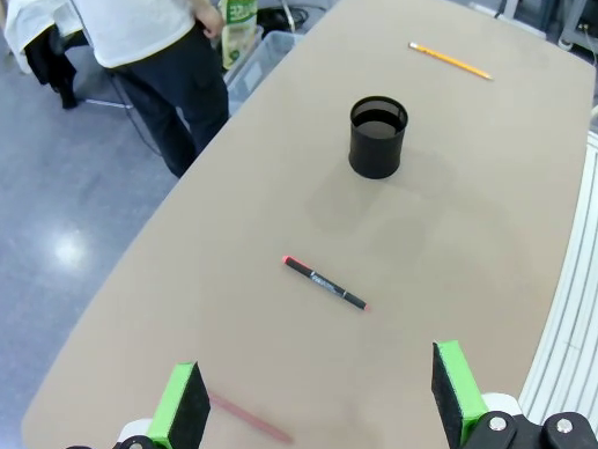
Can you tell how far point (260,335) is from the camera (feet)? A rough figure will do.
I'd estimate 2 ft.
Can you tell how far the grey floor near (34,226) is from the camera (feet)? A rough figure will do.
I'd estimate 6 ft.
Can you tell how far point (91,96) is from the camera (feet)? A rough figure will do.
I'd estimate 7 ft.
Can you tell how far point (509,289) is from the camera (feet)? A rough figure will do.
I'd estimate 2 ft.
Can you tell how far point (421,2) is from the camera (feet)? A rough figure will do.
I'd estimate 3 ft.
Can you tell how far point (127,229) is from the camera (feet)? A rough figure will do.
I'd estimate 6 ft.
How far back from the lens is point (6,64) (feet)? A rough figure will do.
Point (6,64) sits about 8 ft away.
